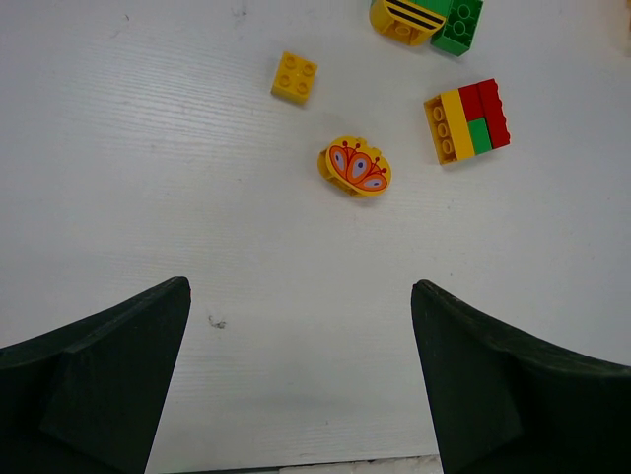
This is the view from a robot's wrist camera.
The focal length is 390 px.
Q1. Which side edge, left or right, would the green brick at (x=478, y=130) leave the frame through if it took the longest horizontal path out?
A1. Left.

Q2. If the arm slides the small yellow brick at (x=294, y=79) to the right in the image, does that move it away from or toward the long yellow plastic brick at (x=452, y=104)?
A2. Toward.

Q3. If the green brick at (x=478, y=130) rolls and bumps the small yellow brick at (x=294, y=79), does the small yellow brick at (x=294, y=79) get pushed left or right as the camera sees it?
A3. Left.

